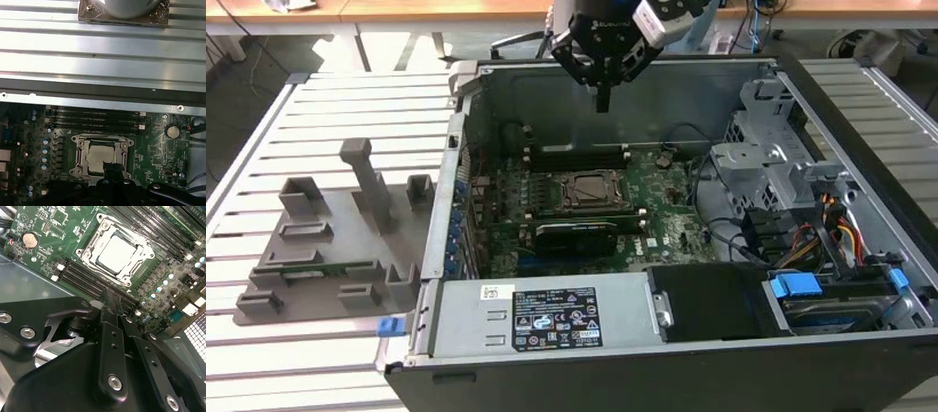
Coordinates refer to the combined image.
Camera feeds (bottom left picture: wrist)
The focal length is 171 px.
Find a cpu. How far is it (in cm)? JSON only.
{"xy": [117, 252], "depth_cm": 24.9}
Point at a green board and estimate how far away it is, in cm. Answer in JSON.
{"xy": [53, 229], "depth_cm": 23.9}
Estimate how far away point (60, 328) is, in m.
0.112
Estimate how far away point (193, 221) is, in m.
0.229
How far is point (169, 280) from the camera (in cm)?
28.0
